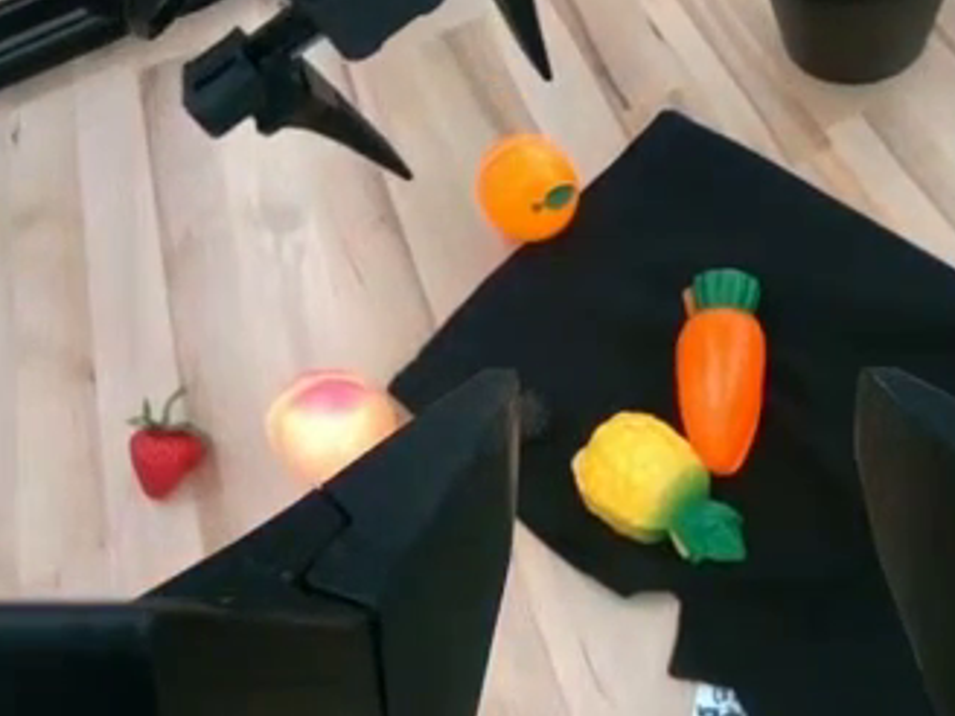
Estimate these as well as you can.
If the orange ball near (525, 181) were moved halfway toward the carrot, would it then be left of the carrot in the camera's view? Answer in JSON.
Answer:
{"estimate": "yes"}
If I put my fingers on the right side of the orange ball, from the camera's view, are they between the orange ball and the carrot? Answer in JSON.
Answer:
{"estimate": "yes"}
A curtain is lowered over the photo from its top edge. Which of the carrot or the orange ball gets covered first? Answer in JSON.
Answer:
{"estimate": "the orange ball"}
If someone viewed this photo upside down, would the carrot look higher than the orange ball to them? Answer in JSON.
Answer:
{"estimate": "yes"}
